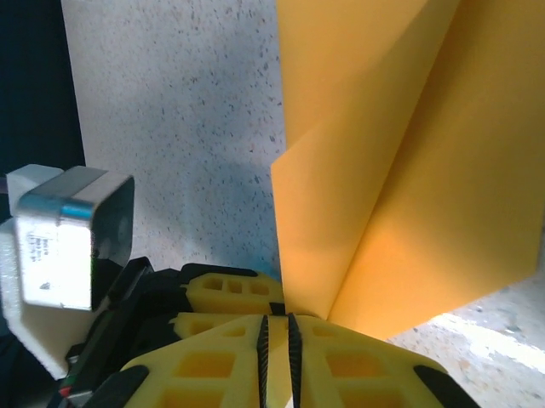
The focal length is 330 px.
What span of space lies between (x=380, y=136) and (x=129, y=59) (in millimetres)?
298

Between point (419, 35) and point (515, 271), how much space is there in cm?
7.5

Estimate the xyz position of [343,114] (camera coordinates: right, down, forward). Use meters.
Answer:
(0.022, -0.030, 0.106)

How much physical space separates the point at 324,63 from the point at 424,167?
0.060m

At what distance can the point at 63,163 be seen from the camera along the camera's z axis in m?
0.607

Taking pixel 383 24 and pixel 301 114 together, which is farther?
pixel 301 114

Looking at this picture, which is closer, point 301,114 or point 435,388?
point 435,388

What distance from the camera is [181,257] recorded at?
29.5 centimetres

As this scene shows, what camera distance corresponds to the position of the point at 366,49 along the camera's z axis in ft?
0.386

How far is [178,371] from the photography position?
6.4 cm

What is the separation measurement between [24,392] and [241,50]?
0.185m

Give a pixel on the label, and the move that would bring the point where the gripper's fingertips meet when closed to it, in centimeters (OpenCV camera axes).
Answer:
(43, 246), offset (-7.4, -2.2, 1.0)

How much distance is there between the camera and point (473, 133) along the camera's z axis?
0.315ft

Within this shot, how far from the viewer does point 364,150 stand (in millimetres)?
111

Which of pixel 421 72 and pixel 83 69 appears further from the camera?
pixel 83 69

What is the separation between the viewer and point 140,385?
0.057 meters

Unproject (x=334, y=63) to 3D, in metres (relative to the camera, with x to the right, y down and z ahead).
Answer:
(0.024, -0.057, 0.131)

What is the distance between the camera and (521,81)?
8.5 cm
